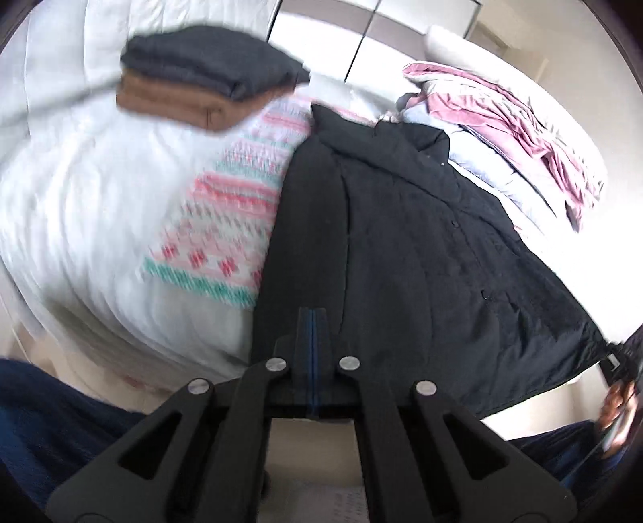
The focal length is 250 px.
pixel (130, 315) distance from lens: 16.4 centimeters
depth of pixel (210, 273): 19.7 centimeters
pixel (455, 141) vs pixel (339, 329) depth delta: 41.7 centimeters
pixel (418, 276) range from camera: 26.2 centimeters
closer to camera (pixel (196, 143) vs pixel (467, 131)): Pixel (196, 143)
